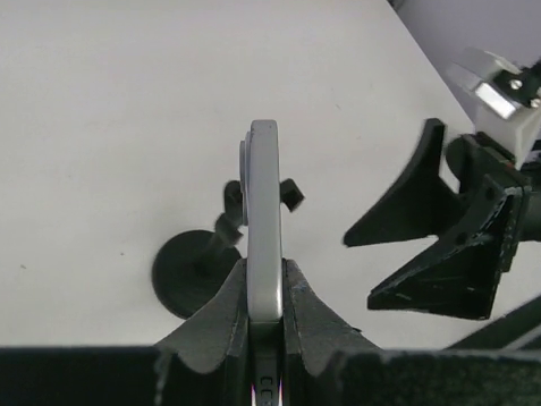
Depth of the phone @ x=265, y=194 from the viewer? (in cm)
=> 11.8 cm
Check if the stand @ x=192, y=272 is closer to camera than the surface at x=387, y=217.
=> No
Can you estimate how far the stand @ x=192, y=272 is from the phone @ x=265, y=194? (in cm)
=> 41.3 cm
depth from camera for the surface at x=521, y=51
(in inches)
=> 32.4 in
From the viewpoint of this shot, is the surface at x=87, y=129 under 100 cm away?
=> Yes
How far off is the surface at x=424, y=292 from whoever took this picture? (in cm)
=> 29.9 cm
